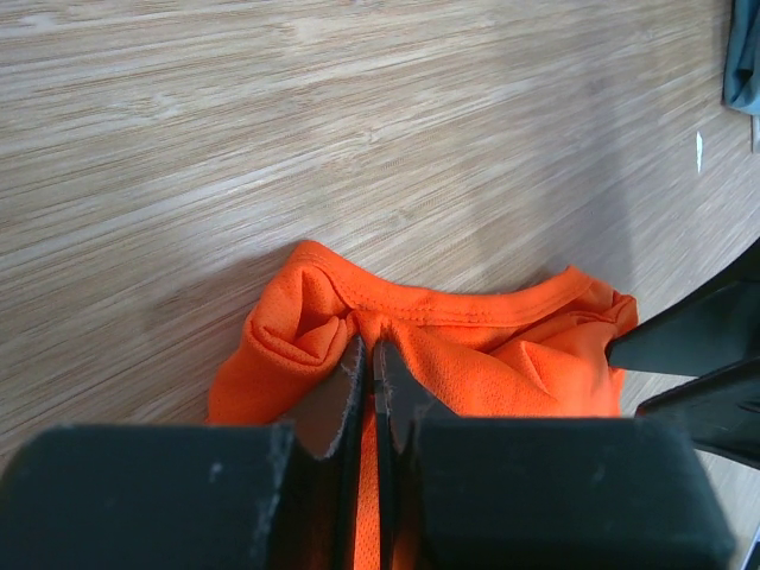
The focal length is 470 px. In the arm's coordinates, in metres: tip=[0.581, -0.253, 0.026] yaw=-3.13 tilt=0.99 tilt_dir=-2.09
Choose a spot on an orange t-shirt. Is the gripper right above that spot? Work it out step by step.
Orange t-shirt: at (520, 353)
Going straight down, the gripper lands at: (359, 341)
Gap right in the image ≈ 0.058 m
Gap up in the image ≈ -0.008 m
Image right, in the arm's axes = (cos(yaw), sin(yaw)) = (cos(-3.13), sin(-3.13)) = (-1.000, -0.012)
Image up, in the arm's axes = (-sin(yaw), cos(yaw)) = (0.012, -1.000)
Move = gap right × image right + gap up × image up = 0.058 × (-1.000, -0.012) + (-0.008) × (0.012, -1.000) = (-0.058, 0.007) m
New position = tip + move = (0.581, -0.253) + (-0.058, 0.007) = (0.523, -0.246) m
Distance to move = √((-0.058)² + 0.007²) = 0.058 m
Lined up (within 0.02 m)? 0.058 ≥ 0.02, so no
